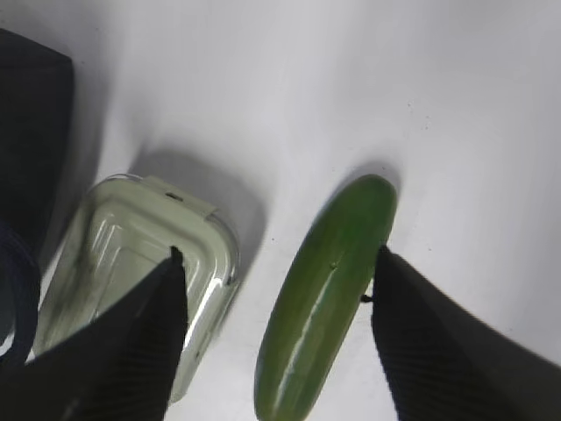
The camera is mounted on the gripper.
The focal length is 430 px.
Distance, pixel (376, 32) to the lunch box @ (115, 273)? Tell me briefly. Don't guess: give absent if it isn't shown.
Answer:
It's about 21.7 centimeters.
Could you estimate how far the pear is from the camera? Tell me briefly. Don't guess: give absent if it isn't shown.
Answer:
absent
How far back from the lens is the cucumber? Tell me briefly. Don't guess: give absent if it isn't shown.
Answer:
The cucumber sits about 25.1 centimeters away.
